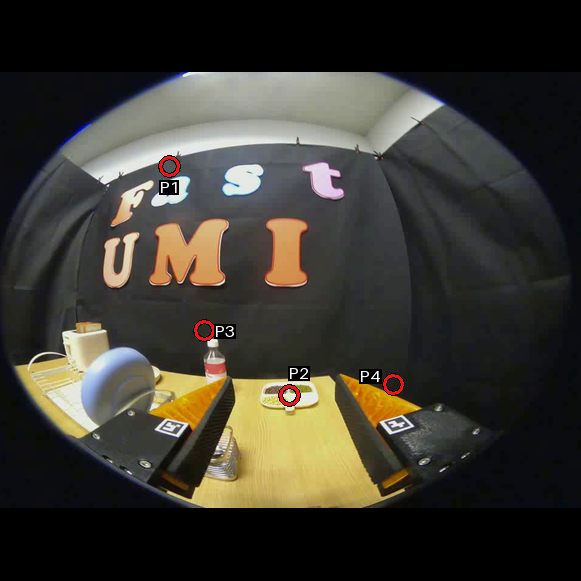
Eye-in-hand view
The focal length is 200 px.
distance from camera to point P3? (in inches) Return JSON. {"result_in": 25.9}
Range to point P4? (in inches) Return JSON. {"result_in": 24.6}
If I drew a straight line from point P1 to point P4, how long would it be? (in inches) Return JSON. {"result_in": 64.5}
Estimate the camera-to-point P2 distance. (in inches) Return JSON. {"result_in": 16.2}
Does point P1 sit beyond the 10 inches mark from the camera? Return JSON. {"result": true}
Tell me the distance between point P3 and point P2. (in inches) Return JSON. {"result_in": 16.3}
